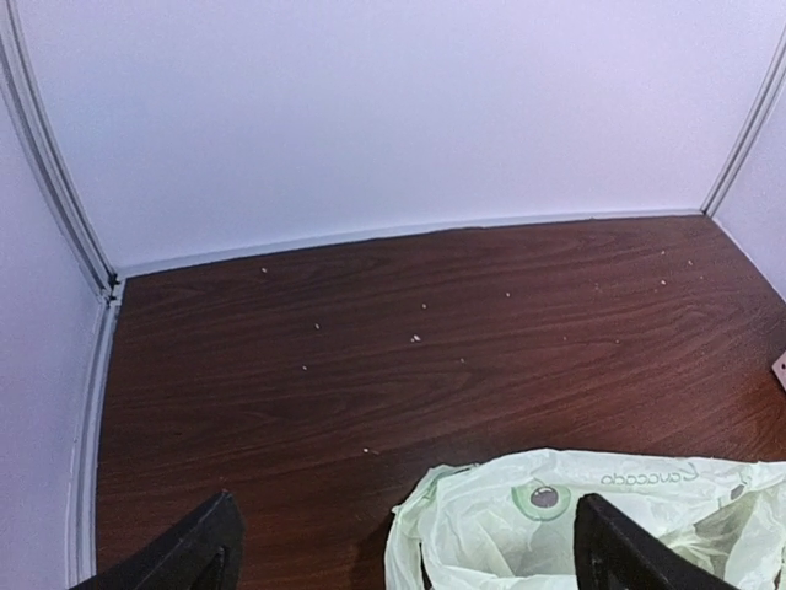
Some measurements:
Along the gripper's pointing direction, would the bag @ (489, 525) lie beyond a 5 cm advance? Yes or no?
yes
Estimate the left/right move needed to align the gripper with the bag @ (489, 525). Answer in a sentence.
Seen from the wrist camera, the bag @ (489, 525) is offset from the fingertips by 6.2 cm to the right.
